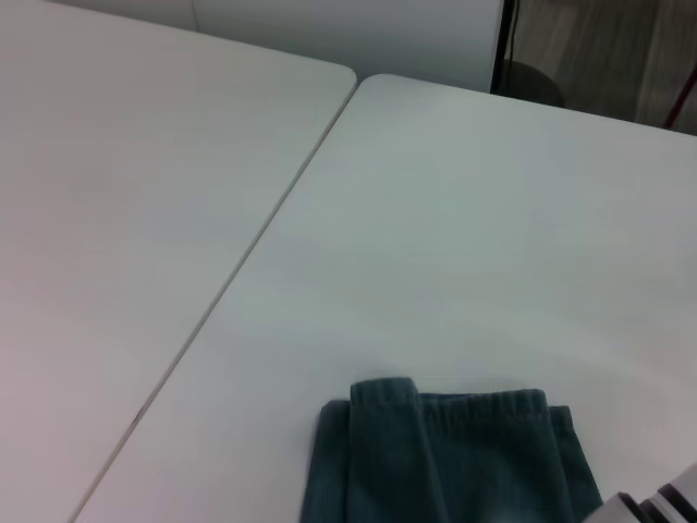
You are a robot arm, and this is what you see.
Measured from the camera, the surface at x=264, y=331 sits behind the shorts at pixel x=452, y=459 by 0.083 m.
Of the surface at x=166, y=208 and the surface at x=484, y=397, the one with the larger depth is the surface at x=166, y=208.
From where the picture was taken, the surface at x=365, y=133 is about 0.711 m away.
